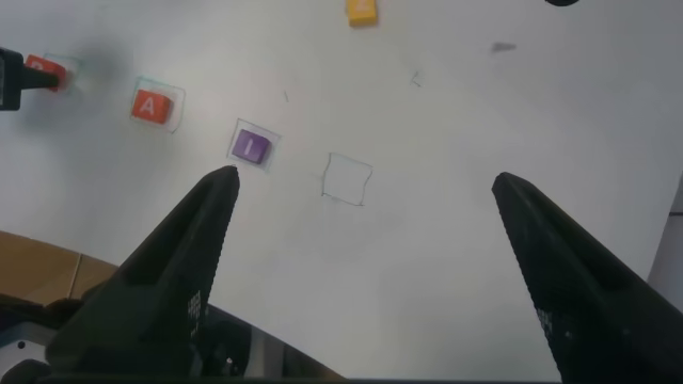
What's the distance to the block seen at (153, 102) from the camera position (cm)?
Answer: 37.2 cm
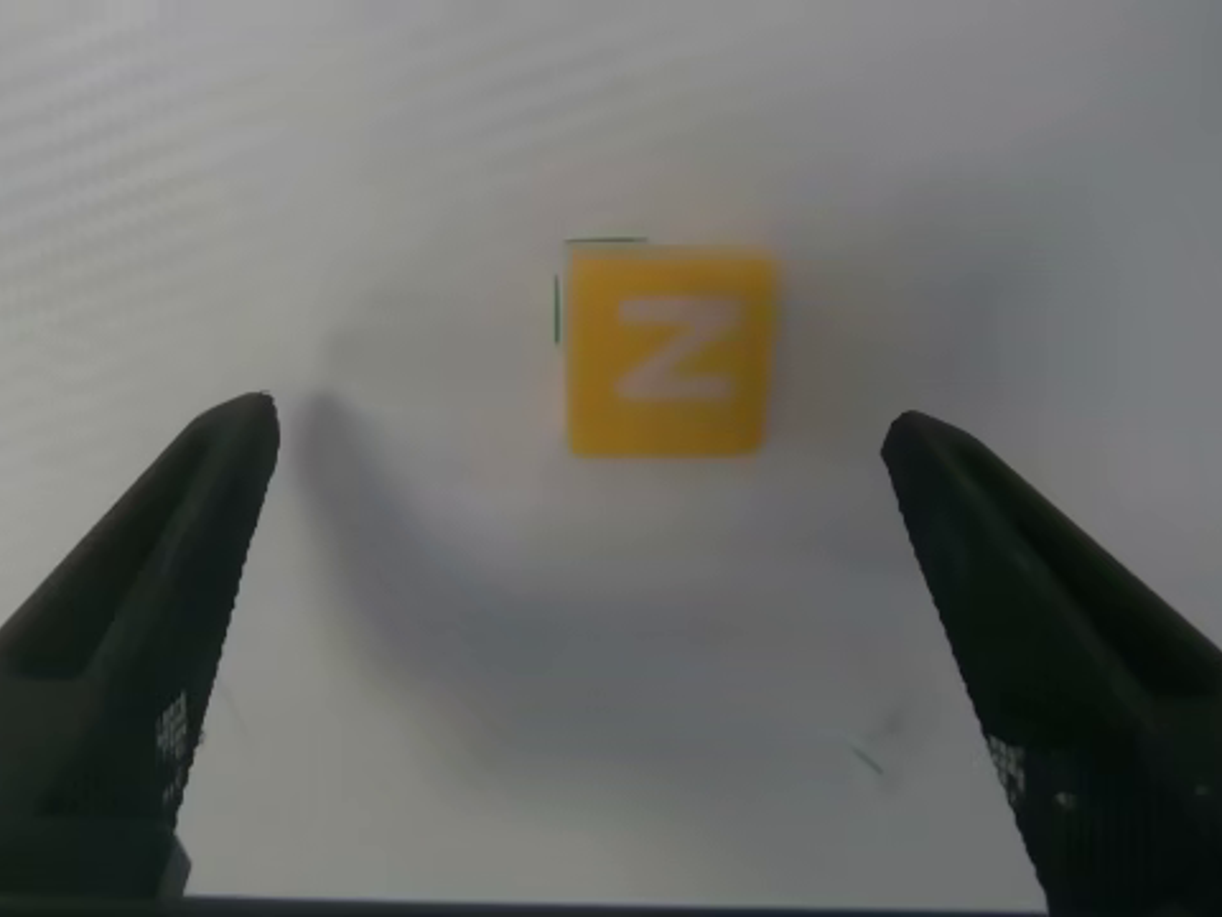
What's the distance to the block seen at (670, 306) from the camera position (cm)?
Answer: 11.6 cm
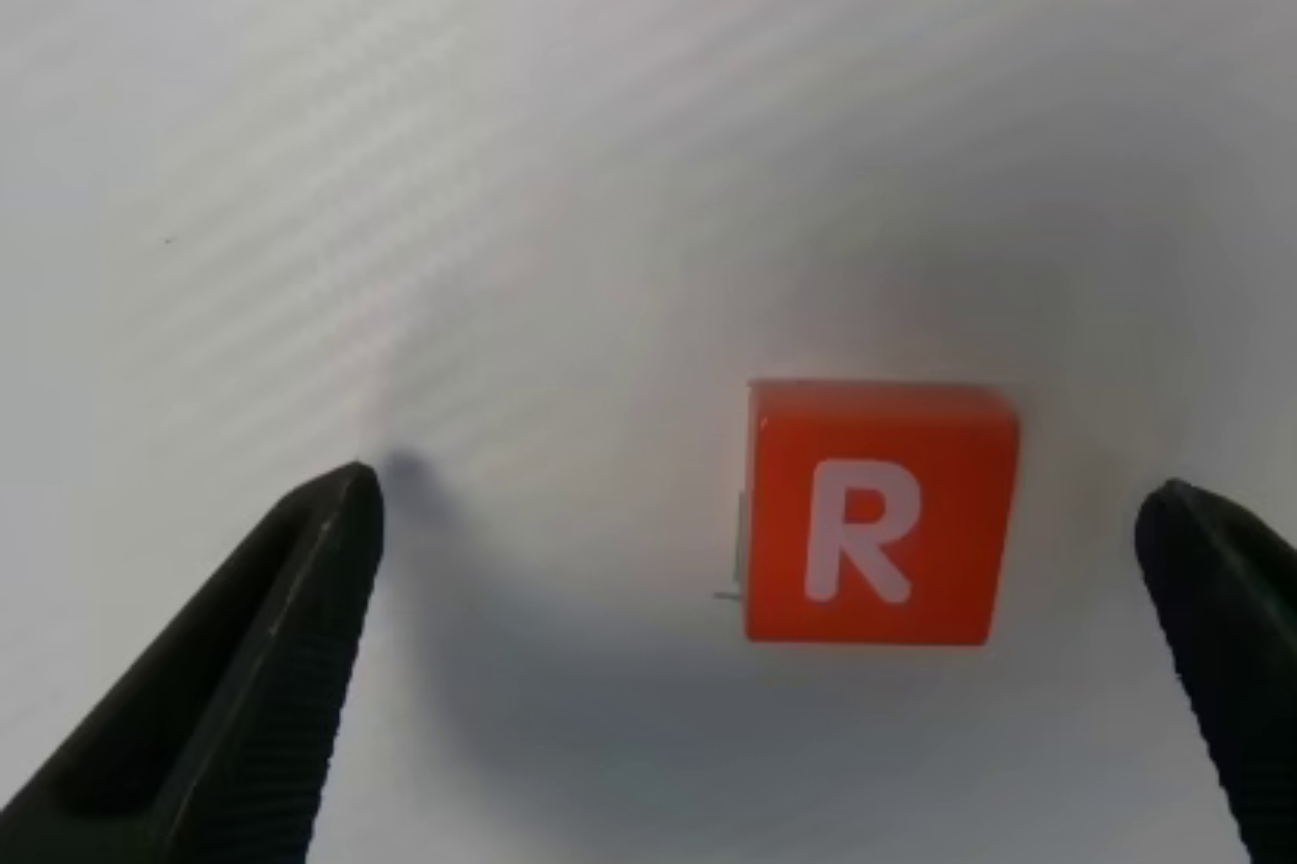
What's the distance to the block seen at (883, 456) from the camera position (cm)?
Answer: 11.1 cm
